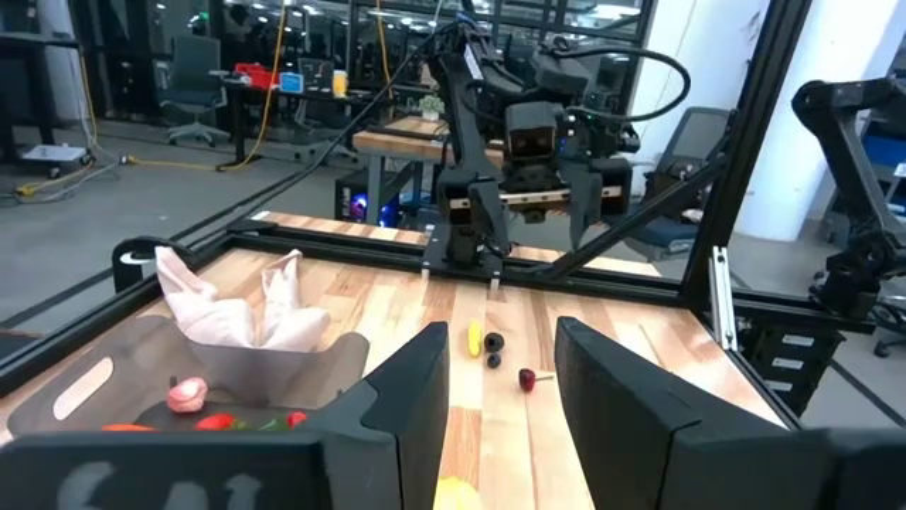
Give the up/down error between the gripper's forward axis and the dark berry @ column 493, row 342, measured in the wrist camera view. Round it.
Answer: 22 cm down
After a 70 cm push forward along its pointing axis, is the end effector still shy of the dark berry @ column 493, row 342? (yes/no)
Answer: no
